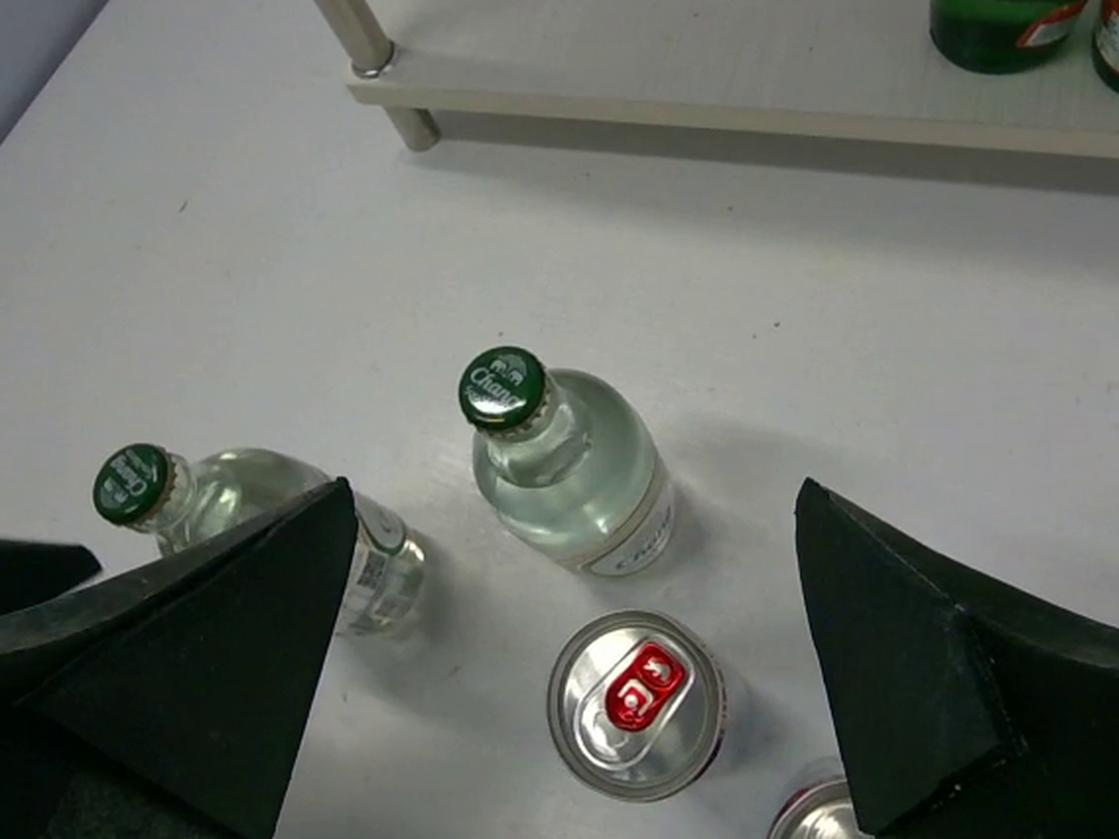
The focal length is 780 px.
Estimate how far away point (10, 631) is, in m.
0.079
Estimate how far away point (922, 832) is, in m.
0.090
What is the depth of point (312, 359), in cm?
46.0
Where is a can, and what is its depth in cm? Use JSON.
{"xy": [643, 698], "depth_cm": 21.8}
